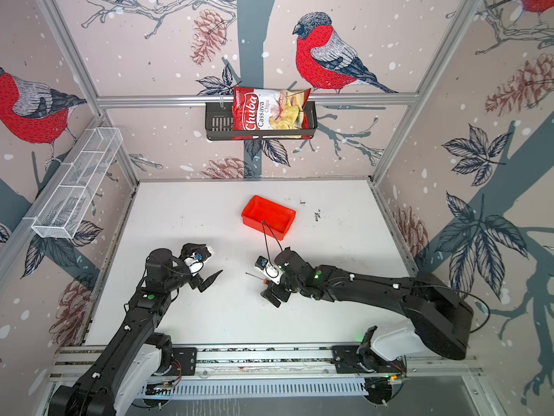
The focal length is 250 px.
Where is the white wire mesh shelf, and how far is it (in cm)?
(86, 172), 82.9 cm
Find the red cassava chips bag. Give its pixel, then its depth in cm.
(254, 108), 89.0 cm
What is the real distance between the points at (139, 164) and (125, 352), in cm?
89.8
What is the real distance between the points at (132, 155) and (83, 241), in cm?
44.4
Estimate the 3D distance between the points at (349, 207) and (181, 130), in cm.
80.8
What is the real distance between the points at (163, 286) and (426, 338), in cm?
55.6
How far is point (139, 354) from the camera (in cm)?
60.3
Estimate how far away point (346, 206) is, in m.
1.135
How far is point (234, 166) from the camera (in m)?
1.226
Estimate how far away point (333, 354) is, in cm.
75.4
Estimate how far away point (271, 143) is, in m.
1.144
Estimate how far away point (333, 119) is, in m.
1.043
